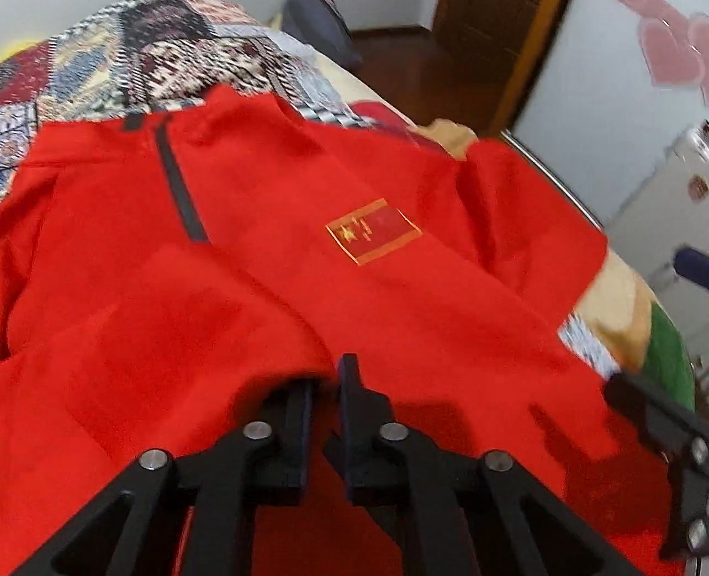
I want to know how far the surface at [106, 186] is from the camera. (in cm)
19.2 centimetres.

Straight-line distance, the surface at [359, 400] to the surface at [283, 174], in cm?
19.5 centimetres.

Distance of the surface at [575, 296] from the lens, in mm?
238 millimetres.

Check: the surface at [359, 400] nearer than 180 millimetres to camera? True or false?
True.

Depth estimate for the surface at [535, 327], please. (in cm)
20.7 centimetres.

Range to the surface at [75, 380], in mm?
130 millimetres.

